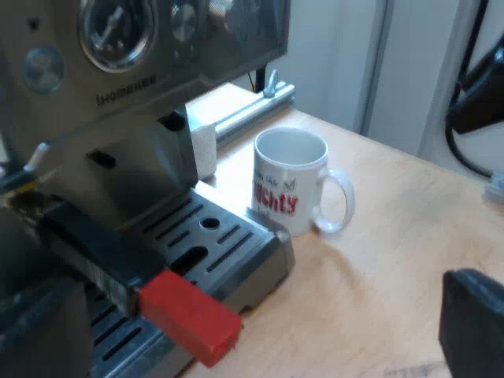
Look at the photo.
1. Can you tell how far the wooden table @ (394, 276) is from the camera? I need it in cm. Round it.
~50 centimeters.
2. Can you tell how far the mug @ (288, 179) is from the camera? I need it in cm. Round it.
~49 centimeters.
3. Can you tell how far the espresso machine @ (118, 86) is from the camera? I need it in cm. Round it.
~24 centimeters.
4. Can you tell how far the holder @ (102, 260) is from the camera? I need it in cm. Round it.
~22 centimeters.
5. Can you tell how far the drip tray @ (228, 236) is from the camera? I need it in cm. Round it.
~45 centimeters.
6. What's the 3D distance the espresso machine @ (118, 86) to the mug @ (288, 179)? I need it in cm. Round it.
~27 centimeters.
